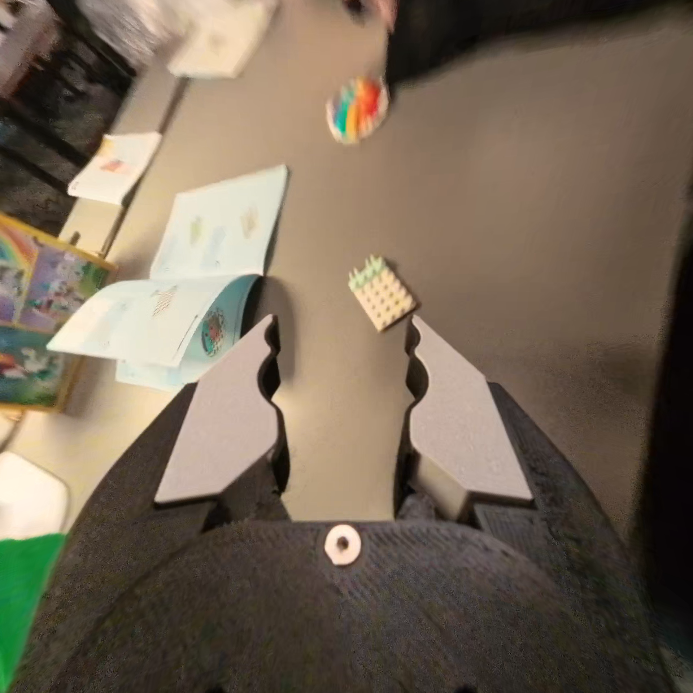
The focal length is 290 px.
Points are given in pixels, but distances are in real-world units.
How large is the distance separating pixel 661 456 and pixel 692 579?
5.1 cm

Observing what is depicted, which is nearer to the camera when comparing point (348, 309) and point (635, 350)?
point (635, 350)

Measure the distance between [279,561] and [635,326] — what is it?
208 millimetres

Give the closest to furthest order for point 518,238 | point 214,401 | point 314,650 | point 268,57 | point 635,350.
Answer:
point 314,650
point 214,401
point 635,350
point 518,238
point 268,57

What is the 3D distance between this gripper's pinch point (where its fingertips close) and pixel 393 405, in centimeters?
8.0

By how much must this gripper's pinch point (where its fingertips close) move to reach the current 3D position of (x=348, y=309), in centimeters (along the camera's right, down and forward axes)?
(0.1, -1.5, 8.2)

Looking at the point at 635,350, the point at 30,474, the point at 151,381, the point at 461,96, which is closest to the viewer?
the point at 635,350

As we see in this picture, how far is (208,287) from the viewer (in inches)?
9.62

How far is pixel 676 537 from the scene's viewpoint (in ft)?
0.44

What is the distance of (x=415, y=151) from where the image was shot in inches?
9.75

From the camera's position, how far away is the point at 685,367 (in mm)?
147

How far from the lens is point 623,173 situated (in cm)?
18.1

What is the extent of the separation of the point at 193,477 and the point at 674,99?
0.32 m

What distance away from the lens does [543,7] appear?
0.22 metres

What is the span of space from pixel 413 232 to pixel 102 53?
87.47 inches

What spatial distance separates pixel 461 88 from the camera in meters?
0.24

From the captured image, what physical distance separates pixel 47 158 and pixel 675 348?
4176mm

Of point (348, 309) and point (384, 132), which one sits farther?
point (384, 132)

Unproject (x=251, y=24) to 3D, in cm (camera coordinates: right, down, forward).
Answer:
(-13.3, -45.2, 40.8)

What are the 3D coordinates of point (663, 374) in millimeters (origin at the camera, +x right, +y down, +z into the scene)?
(164, 15, 151)

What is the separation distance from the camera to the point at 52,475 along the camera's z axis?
31.5 cm

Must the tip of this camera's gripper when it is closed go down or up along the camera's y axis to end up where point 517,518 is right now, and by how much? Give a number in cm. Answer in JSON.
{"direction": "down", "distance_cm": 4.9}

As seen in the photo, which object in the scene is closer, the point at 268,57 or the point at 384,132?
the point at 384,132

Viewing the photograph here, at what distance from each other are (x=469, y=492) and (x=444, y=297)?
16.4 cm

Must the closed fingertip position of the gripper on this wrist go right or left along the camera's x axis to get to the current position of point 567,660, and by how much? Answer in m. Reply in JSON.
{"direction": "right", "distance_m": 0.029}

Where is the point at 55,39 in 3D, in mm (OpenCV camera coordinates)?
(-1523, -1608, 1521)

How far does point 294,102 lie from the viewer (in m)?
0.33
